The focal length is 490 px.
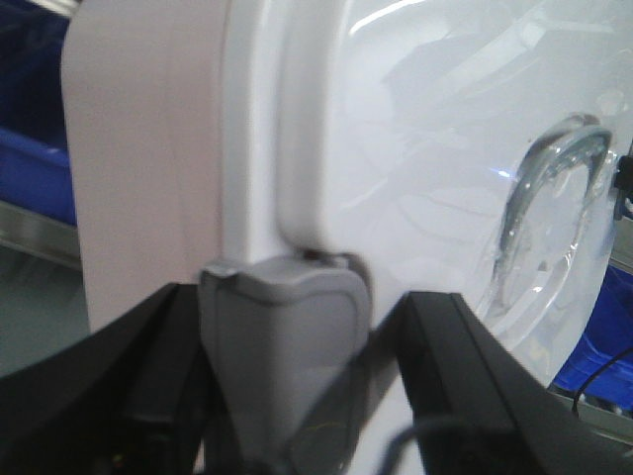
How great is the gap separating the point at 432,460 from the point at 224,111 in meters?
0.071

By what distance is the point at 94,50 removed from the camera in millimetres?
107

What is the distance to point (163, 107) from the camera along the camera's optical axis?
9.6 centimetres

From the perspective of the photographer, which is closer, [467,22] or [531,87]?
[467,22]

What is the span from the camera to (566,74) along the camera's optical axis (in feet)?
0.512

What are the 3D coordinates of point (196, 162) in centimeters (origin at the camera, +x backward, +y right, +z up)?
(-9.5, -2.1, 1.0)

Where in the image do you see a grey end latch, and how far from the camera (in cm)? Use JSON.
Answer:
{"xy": [281, 347], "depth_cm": 8.7}

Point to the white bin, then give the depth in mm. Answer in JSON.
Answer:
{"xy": [415, 169], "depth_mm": 113}

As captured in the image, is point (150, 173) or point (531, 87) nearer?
point (150, 173)

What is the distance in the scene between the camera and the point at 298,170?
0.090m

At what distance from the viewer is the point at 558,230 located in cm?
20.9

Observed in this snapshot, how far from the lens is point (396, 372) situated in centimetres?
11.9

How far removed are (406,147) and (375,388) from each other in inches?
2.22

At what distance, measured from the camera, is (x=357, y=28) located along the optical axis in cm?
8.6

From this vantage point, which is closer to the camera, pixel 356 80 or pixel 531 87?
pixel 356 80

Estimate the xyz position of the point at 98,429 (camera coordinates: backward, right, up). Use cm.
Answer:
(-7.1, -3.0, -3.1)

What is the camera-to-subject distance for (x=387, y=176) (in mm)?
106

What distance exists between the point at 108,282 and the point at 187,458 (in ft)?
0.210
